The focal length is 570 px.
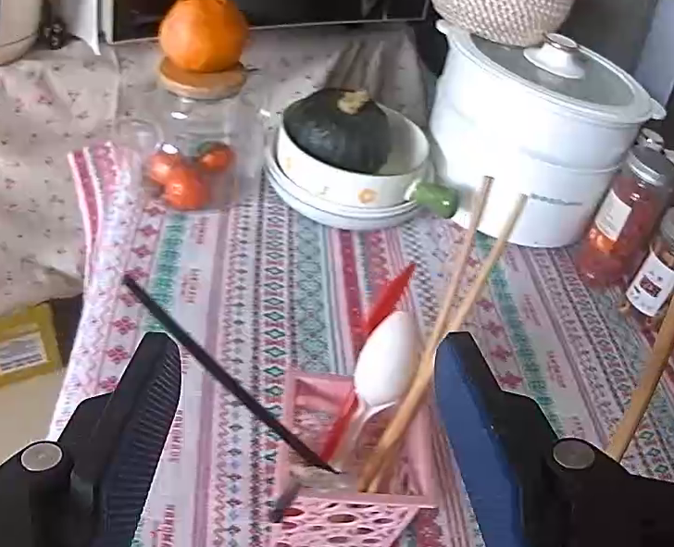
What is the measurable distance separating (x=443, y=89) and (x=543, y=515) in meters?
0.557

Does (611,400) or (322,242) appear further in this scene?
(322,242)

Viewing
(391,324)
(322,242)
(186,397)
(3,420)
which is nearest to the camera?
(391,324)

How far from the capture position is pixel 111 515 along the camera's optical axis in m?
0.077

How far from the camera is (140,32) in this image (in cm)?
53.6

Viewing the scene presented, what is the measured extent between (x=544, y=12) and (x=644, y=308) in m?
0.322

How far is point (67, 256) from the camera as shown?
69.6cm

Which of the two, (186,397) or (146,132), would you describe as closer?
(186,397)

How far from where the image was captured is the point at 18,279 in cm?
64.9

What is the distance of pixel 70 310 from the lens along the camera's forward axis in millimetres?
711

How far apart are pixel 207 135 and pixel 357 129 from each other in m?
0.159

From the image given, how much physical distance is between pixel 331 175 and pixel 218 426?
252mm

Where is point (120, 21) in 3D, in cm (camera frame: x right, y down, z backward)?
(-22.3, -25.5, -51.2)

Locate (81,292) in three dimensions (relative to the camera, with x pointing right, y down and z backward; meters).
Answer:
(-0.340, 0.032, -0.710)

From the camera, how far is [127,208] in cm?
53.0

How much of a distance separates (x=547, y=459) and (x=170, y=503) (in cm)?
30.8

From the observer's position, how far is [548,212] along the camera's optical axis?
0.557 meters

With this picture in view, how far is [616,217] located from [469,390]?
506mm

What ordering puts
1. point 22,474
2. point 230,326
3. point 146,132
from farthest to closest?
point 146,132 > point 230,326 > point 22,474

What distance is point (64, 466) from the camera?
0.077m

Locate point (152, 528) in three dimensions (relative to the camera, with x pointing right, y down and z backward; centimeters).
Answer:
(-11.1, 16.2, -31.7)

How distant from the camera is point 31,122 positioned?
563mm

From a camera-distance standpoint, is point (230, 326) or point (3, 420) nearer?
point (230, 326)
